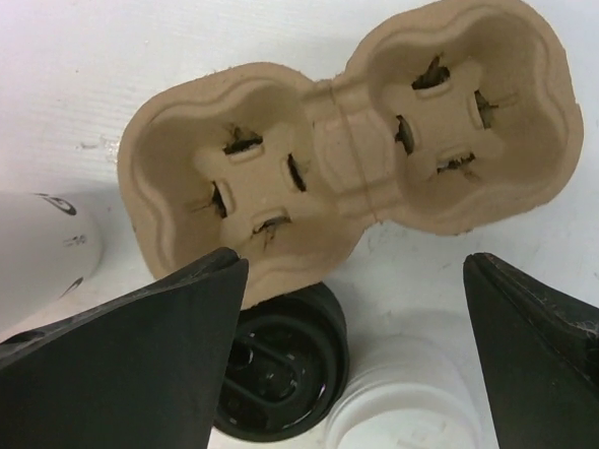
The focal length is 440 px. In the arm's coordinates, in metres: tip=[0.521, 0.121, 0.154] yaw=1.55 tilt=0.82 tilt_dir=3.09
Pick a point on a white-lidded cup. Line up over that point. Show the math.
White-lidded cup: at (15, 240)
Where the gripper would land: (350, 236)
Gap right in the picture ≈ -0.155 m
Gap up in the picture ≈ -0.001 m
Picture right, in the arm's axes = (cos(yaw), sin(yaw)) = (cos(1.55), sin(1.55)) = (0.021, 1.000)
Picture up, in the arm's axes = (-sin(yaw), cos(yaw)) = (-1.000, 0.021)
Move = gap right × picture right + gap up × picture up = -0.155 × (0.021, 1.000) + (-0.001) × (-1.000, 0.021) = (-0.002, -0.155) m
New position = tip + move = (0.521, 0.121) + (-0.002, -0.155) = (0.519, -0.034) m
Length of the move = √((-0.002)² + (-0.155)²) = 0.155 m
Lined up to begin with (within 0.02 m)? 0.155 ≥ 0.02, so no
